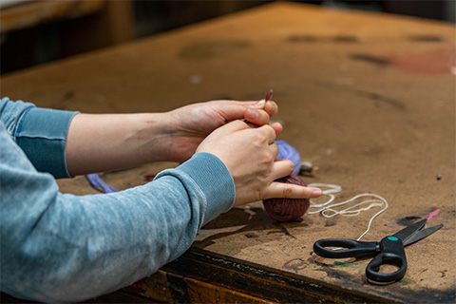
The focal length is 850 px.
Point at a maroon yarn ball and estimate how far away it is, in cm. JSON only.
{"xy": [287, 203], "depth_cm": 123.0}
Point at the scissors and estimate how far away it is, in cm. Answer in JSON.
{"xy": [378, 250], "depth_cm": 113.2}
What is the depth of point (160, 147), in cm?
137.4
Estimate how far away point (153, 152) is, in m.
1.38
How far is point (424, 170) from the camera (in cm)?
139.1
